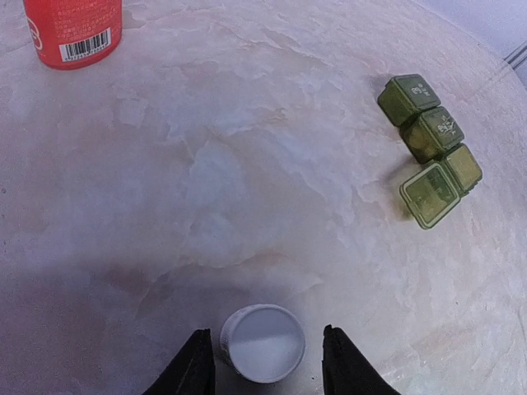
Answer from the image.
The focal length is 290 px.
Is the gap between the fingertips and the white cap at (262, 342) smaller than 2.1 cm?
yes
